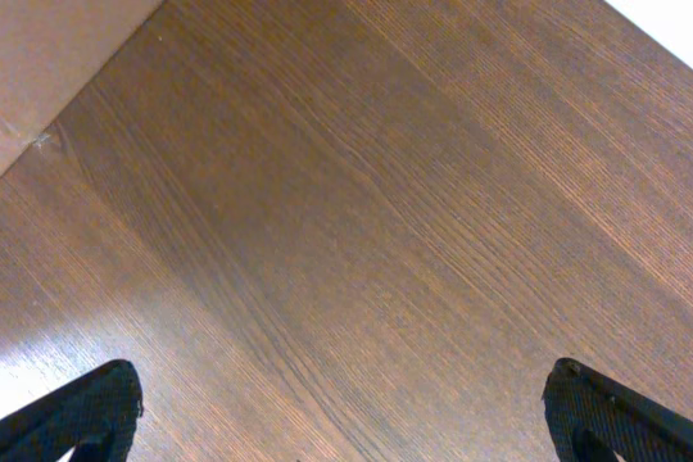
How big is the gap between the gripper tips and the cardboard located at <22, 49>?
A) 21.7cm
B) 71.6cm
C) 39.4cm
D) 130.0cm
C)

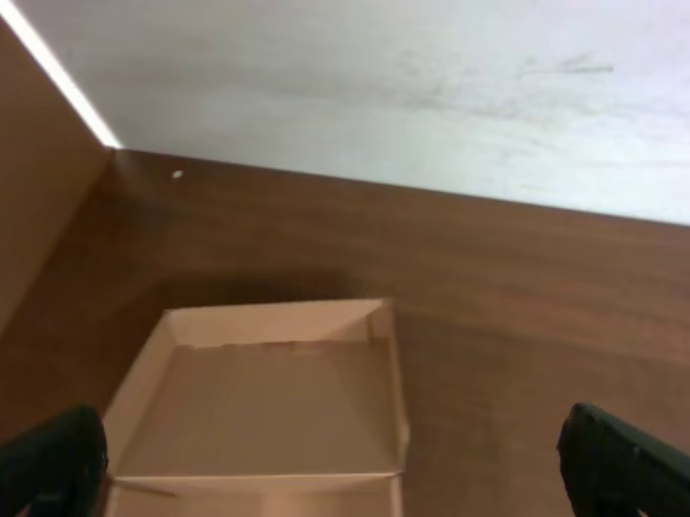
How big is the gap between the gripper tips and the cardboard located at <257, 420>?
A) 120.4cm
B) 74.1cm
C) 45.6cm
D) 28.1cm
D)

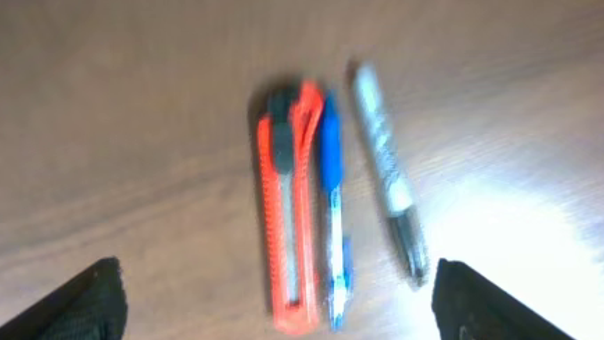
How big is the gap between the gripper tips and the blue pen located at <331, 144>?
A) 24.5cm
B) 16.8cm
B)

